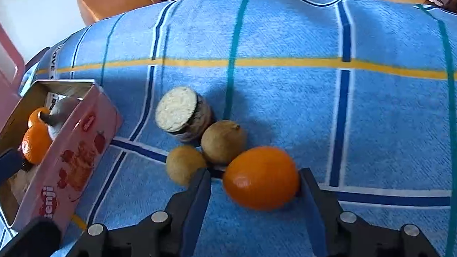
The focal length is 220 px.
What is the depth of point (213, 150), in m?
0.129
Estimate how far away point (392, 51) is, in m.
0.123
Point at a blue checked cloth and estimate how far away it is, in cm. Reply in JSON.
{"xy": [409, 109], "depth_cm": 11.3}
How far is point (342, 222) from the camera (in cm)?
7.1
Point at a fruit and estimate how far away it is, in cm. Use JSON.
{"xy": [262, 180], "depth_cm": 10.3}
